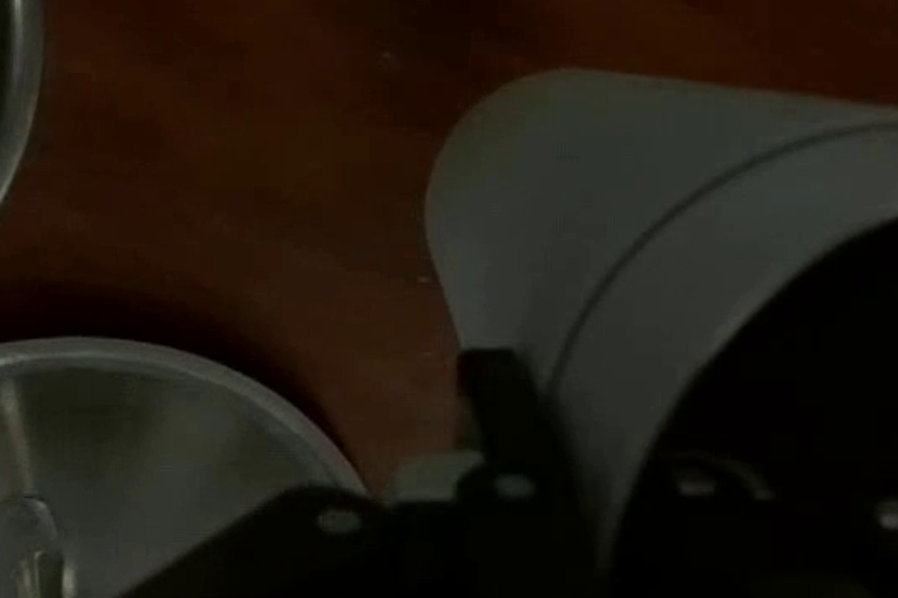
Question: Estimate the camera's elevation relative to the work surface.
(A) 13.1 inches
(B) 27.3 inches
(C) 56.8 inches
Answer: A

